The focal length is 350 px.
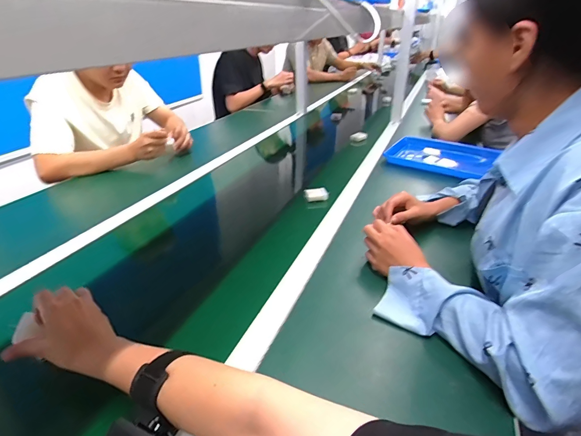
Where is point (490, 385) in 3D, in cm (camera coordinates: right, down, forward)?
(24.3, 20.4, 42.8)

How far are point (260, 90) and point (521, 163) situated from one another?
1.756 meters

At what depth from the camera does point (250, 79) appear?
6.880ft

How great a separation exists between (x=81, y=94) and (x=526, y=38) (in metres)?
1.189

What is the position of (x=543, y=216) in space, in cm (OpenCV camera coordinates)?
(28.8, -0.2, 39.9)

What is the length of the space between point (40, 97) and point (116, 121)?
0.812 ft

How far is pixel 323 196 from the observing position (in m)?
0.874

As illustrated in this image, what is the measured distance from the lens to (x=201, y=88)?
2.696 m

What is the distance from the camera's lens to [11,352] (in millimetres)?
427

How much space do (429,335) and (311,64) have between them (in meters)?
2.580

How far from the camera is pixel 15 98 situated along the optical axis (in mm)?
1028

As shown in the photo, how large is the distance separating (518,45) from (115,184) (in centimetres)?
104.6

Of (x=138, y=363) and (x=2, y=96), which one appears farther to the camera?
(x=2, y=96)

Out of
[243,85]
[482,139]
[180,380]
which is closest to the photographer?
[180,380]

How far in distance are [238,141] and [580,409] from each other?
2.006 metres

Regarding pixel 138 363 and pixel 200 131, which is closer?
pixel 138 363

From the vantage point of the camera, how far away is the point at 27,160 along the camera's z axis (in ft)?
3.316

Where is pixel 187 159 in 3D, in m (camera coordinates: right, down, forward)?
(-0.359, -0.206, 1.224)

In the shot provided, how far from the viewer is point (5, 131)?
1013mm

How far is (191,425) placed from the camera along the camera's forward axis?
320mm

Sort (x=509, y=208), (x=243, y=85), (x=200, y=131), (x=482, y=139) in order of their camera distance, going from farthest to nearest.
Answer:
(x=200, y=131) > (x=243, y=85) > (x=482, y=139) > (x=509, y=208)

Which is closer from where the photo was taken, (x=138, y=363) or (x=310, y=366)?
(x=138, y=363)

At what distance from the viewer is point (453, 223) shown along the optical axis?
75.9 centimetres
